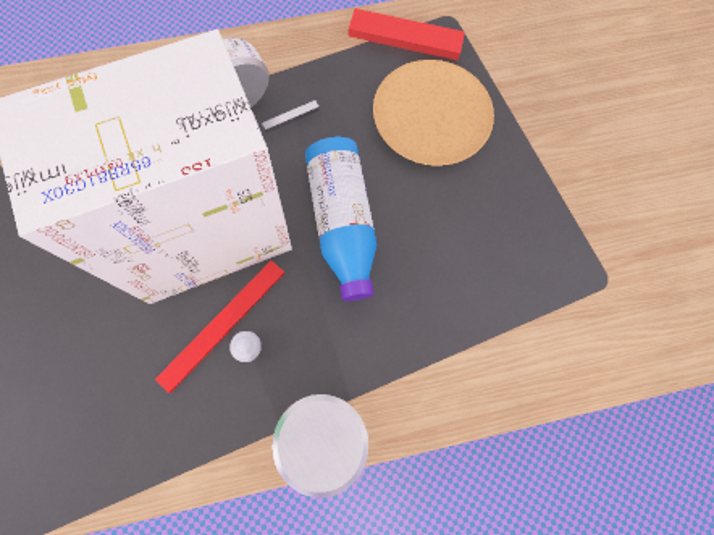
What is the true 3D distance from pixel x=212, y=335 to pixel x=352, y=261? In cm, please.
15.3 centimetres

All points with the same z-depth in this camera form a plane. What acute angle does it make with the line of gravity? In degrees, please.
75°

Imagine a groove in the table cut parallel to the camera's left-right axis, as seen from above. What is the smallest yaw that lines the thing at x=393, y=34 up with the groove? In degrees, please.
13°

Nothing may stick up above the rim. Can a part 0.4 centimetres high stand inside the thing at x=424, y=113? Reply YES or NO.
YES

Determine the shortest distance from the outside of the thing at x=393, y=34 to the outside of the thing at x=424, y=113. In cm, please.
1.4 centimetres

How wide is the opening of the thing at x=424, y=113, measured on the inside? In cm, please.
12.9 centimetres

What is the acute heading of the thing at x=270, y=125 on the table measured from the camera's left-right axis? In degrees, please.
28°

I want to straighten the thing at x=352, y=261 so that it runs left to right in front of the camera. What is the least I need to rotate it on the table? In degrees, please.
80°

